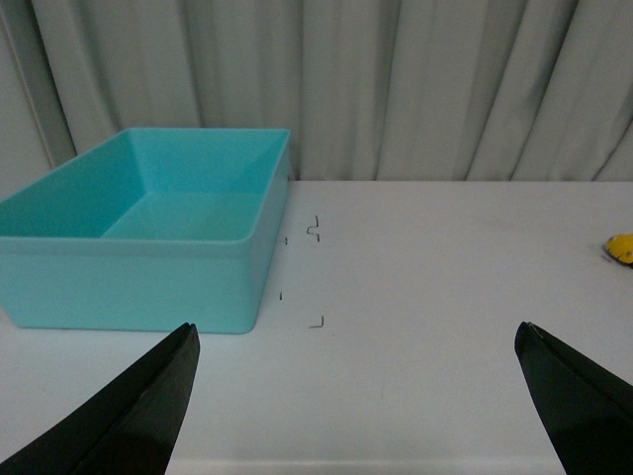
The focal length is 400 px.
A straight line from the open turquoise box at (148, 224) to the point at (240, 384) would be 307 millimetres long.
Comparing the point at (34, 425) and the open turquoise box at (148, 224), the smaller distance from the camera belongs to the point at (34, 425).
Looking through the camera, the beetle toy at (621, 248) is about 474 millimetres away.
Out of the point at (298, 340) and the point at (552, 139), the one further from the camera is the point at (552, 139).
